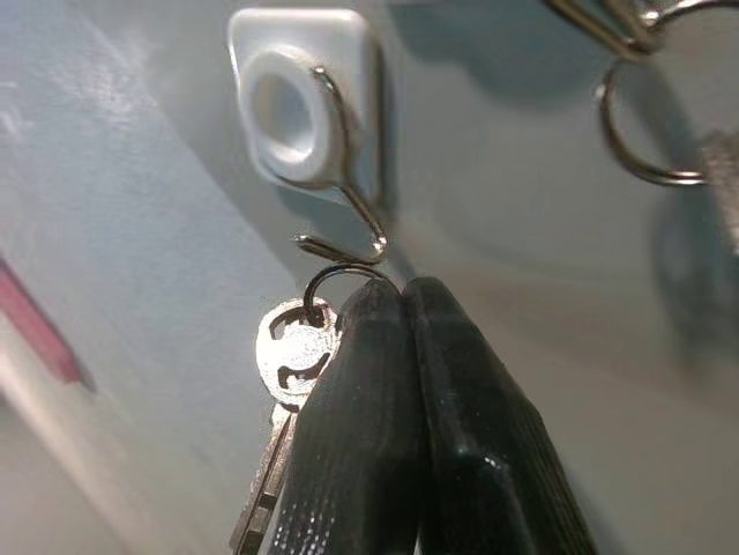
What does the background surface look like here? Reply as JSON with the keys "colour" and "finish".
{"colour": "pale grey", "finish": "smooth"}
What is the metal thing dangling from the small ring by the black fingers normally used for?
Opening a lock
Between the surface at (146, 81) and the keys at (289, 360), how far is it, in centimeters? Leave out the unit.
11.2
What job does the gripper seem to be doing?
Hanging up or taking down a key
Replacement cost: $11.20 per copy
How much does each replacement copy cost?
Each replacement copy costs $11.20.
For this photo, is the keys at (289, 360) or the surface at (669, 375) closer to the camera?
surface at (669, 375)
